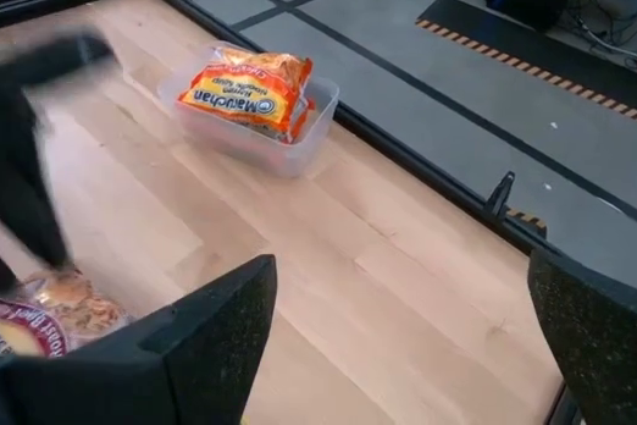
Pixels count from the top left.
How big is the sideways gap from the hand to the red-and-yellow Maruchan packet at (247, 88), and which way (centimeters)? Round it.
Left by 14 centimeters
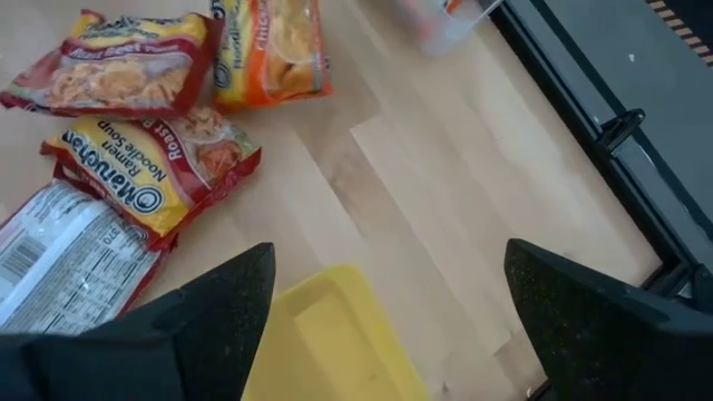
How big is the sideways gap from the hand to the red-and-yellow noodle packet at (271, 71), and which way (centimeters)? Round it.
Left by 8 centimeters
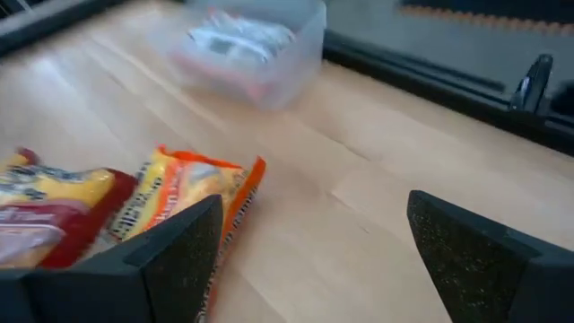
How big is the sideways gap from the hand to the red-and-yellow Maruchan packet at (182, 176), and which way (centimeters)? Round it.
Left by 9 centimeters
